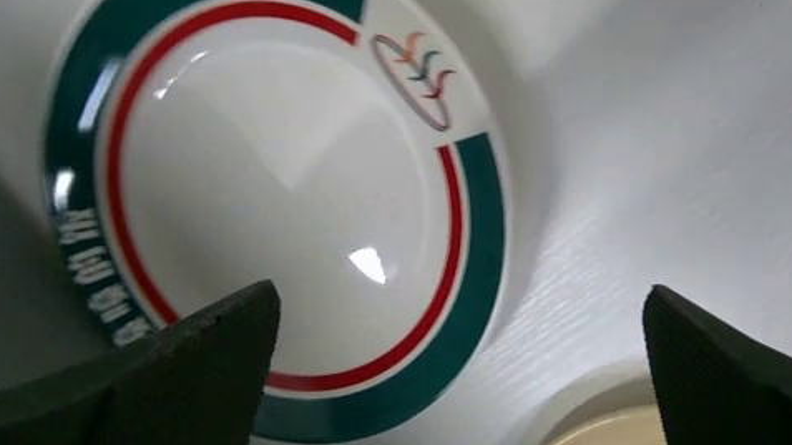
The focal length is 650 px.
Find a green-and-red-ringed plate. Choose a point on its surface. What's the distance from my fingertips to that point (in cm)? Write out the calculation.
Where the fingertips would meet: at (459, 298), depth ~ 14.9 cm
Green-and-red-ringed plate: at (279, 178), depth ~ 26.1 cm
Forward = object depth - fingertip depth = 26.1 - 14.9 = 11.2 cm
Right of the fingertips ~ -7.6 cm
Down from the fingertips ~ -3.3 cm
Distance = sqrt(forward**2 + right**2 + down**2) = sqrt(11.2**2 + (-7.6)**2 + (-3.3)**2) = 13.9 cm
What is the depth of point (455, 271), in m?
0.24
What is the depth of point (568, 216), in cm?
23.8
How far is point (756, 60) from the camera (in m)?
0.21
